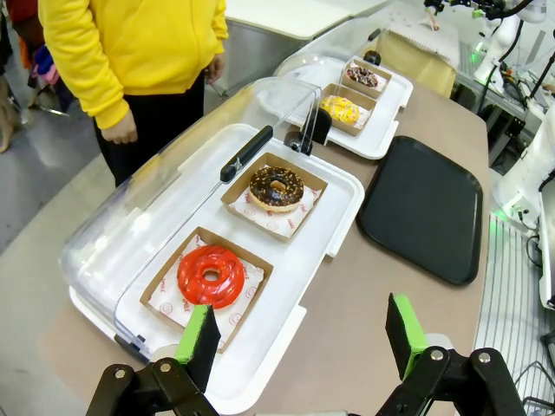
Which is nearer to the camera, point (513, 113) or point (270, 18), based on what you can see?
point (270, 18)

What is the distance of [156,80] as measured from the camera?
2.072ft

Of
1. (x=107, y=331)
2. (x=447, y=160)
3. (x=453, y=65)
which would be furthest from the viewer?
(x=453, y=65)

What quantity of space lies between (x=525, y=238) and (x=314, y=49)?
33.41 inches

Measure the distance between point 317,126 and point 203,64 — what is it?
0.339m

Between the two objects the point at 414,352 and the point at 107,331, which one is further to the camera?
the point at 107,331

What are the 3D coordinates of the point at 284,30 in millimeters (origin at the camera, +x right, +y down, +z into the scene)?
(25, -673, 1030)

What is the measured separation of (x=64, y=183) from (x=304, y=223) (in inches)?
68.99

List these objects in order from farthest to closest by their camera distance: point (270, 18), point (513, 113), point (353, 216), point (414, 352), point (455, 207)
point (513, 113), point (270, 18), point (455, 207), point (353, 216), point (414, 352)

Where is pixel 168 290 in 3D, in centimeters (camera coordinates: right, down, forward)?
(-15.1, 10.9, 41.1)

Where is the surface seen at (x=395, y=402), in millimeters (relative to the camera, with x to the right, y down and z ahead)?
(32, 51, 70)

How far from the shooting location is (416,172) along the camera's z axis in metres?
0.655

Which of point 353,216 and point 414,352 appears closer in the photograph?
point 414,352

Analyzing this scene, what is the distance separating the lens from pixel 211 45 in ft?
2.227

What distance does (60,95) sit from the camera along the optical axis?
68.43 inches

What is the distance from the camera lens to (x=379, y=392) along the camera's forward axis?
37.5 centimetres

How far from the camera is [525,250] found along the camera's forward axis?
74.7 centimetres

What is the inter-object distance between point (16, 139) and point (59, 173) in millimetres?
706

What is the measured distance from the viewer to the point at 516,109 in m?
1.393

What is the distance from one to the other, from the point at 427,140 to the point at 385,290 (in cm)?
46.7

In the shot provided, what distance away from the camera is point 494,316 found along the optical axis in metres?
0.606

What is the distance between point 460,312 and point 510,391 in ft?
1.593

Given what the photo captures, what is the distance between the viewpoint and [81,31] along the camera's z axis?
1.416ft
